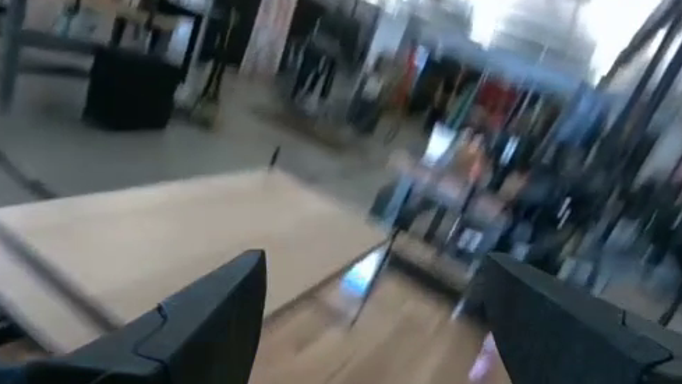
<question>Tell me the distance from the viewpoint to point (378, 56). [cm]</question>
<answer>412.8 cm</answer>
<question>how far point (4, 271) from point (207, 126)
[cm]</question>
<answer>395.0 cm</answer>
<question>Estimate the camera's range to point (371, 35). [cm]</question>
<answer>411.3 cm</answer>
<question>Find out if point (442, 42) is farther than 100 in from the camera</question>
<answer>Yes</answer>
